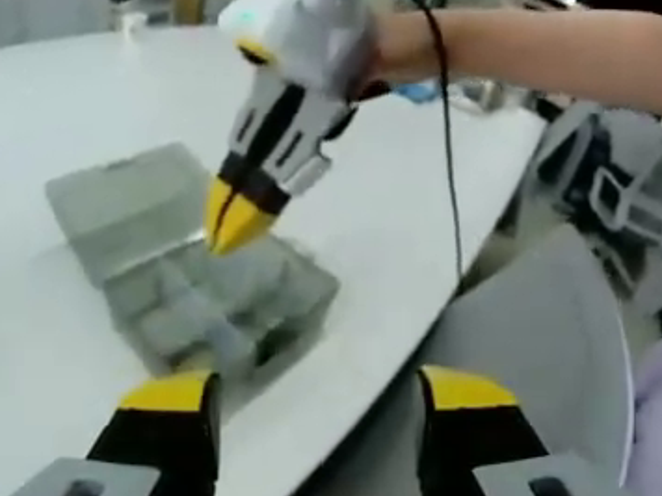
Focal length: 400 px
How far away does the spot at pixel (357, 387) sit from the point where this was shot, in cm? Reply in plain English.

Measured from the camera, the spot at pixel (357, 387) is 32.0 centimetres away.

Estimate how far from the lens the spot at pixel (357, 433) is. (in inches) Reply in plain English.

The spot at pixel (357, 433) lies at roughly 11.6 inches from the camera.

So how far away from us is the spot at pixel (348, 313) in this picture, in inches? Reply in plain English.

The camera sees the spot at pixel (348, 313) at a depth of 15.1 inches.

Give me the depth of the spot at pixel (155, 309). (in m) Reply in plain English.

From the viewpoint of this photo, the spot at pixel (155, 309) is 0.273 metres away.

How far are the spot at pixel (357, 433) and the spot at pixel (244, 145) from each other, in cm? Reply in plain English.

Measured point to point, the spot at pixel (357, 433) and the spot at pixel (244, 145) are 23.8 centimetres apart.

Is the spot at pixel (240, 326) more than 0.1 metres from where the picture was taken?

yep

